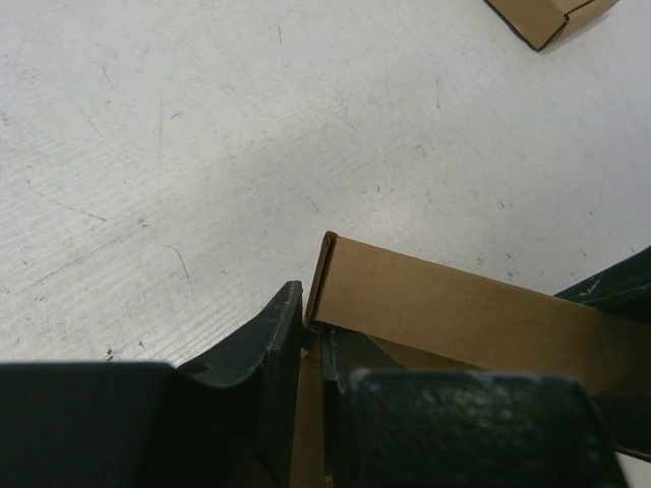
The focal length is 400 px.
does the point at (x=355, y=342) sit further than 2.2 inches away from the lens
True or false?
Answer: true
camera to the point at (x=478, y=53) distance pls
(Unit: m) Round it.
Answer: 0.26
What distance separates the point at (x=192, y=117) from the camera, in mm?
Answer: 200
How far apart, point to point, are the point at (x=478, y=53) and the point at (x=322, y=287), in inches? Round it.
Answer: 9
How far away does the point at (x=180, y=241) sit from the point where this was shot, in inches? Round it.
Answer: 7
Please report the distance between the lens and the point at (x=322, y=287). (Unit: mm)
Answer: 102
